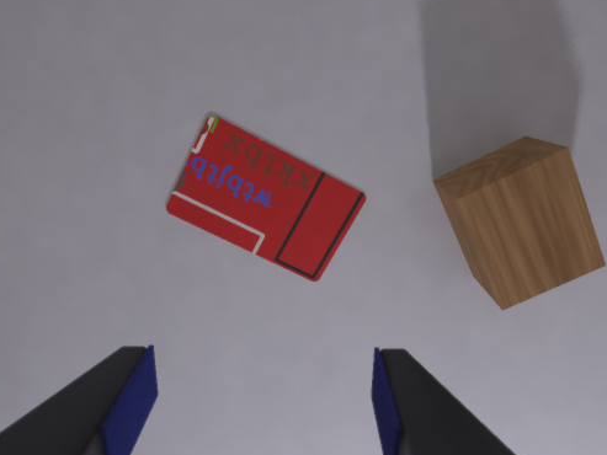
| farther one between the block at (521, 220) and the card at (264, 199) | The card |
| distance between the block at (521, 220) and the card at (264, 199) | 12 centimeters |
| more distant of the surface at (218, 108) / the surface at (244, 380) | The surface at (244, 380) |
